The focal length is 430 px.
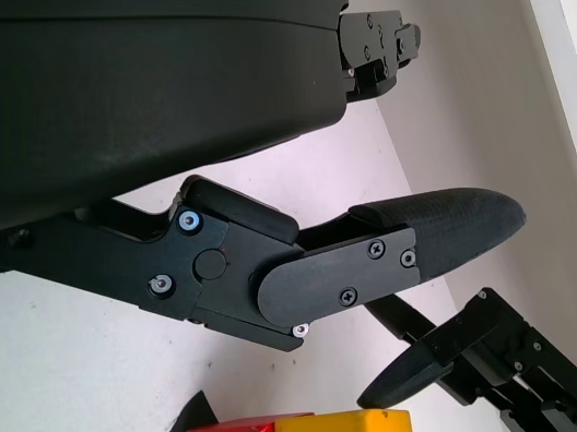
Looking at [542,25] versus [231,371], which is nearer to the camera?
[231,371]

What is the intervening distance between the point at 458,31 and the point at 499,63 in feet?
0.19

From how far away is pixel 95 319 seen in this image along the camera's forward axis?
0.18 metres

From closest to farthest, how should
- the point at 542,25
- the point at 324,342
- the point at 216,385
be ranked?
the point at 216,385 → the point at 324,342 → the point at 542,25

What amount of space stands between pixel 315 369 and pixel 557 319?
0.43 meters

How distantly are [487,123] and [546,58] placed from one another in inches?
3.76

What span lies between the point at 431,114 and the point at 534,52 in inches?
5.14

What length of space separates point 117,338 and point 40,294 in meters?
0.04

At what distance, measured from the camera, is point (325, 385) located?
292mm

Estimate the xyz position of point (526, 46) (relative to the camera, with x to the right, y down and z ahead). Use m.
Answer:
(0.244, -0.174, 0.424)

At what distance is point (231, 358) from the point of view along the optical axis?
9.22 inches

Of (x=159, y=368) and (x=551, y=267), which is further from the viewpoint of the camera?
(x=551, y=267)

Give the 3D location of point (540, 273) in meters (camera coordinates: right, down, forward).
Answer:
(0.324, 0.074, 0.535)

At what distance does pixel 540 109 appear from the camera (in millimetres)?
444

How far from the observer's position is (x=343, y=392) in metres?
0.31

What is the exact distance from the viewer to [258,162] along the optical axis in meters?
0.30

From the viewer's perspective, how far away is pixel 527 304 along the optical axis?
22.38 inches

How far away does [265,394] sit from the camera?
0.809ft

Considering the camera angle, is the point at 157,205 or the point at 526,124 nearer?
the point at 157,205

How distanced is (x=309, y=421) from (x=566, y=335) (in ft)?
1.75

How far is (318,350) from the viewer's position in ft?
0.97

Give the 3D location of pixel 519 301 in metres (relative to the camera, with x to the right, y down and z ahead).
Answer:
(0.318, 0.118, 0.573)

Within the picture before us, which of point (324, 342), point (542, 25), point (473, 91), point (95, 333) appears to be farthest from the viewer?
point (473, 91)
